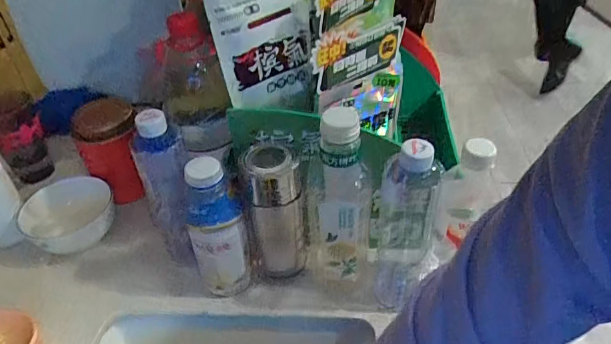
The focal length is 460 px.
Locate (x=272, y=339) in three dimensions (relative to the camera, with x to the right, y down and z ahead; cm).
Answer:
(-4.3, 21.7, 60.2)

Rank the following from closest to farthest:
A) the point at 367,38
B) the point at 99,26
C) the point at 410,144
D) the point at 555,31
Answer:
the point at 410,144 → the point at 367,38 → the point at 99,26 → the point at 555,31

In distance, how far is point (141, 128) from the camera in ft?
1.688

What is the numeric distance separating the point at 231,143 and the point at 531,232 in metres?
0.375

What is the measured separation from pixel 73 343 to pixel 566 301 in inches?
21.62

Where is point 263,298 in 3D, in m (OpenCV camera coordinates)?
(-0.053, 0.159, 0.584)

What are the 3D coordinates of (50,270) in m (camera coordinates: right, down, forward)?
(-0.348, 0.134, 0.632)

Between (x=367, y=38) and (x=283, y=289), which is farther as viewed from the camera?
(x=283, y=289)

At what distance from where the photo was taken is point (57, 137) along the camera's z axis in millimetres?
904

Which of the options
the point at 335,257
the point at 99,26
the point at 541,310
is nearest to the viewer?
the point at 541,310

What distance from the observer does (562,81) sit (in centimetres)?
216.4

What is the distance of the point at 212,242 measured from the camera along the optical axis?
0.534 metres

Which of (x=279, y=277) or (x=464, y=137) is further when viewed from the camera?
(x=464, y=137)

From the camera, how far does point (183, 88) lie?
0.551 m

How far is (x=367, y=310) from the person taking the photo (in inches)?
22.71

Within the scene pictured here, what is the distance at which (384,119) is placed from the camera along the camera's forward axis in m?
0.565

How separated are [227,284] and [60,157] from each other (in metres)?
0.530

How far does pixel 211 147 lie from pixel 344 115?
0.180 m

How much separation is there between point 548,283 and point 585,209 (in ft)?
0.161

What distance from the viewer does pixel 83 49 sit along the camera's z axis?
94.8 cm

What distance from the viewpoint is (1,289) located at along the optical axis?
613 mm

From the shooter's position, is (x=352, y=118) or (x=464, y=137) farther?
(x=464, y=137)

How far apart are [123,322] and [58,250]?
13.7 centimetres
